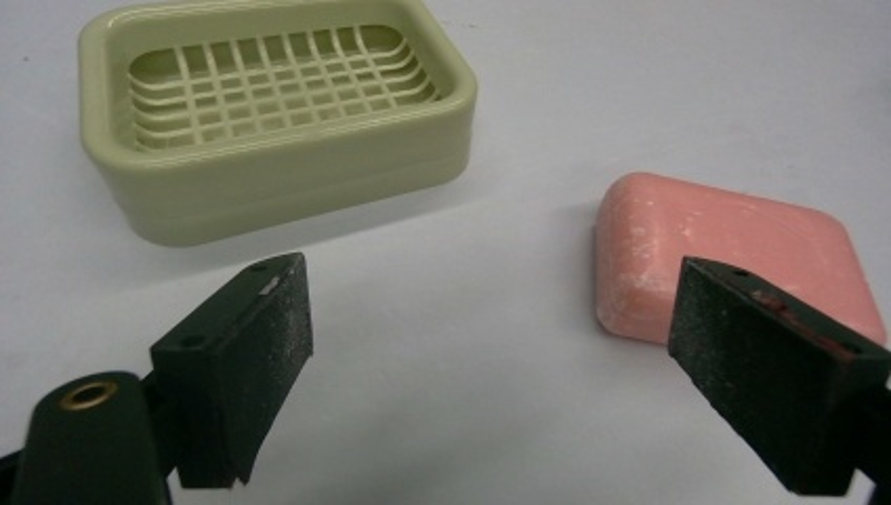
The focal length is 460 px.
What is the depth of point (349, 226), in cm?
15.8
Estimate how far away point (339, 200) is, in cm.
15.8
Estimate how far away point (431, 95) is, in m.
0.178
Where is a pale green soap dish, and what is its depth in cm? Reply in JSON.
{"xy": [274, 116], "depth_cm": 16.0}
